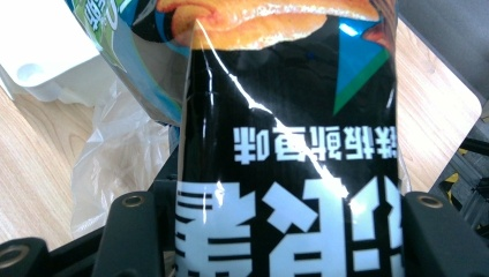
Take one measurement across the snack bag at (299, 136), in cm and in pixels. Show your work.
True span: about 5.4 cm
Edges: (181, 140), (396, 134)
Span in pixels = sqrt((396 - 181)^2 + (140 - 134)^2) = 215 px
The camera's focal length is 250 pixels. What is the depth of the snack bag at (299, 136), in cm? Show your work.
Distance = focal length * true span / span in pixels = 250 * 5.4 / 215 = 6.3 cm
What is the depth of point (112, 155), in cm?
22.6
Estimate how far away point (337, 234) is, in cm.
5.9
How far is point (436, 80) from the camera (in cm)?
37.3
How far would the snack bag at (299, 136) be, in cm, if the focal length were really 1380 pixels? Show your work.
Distance = focal length * true span / span in pixels = 1380 * 5.4 / 215 = 34.7 cm
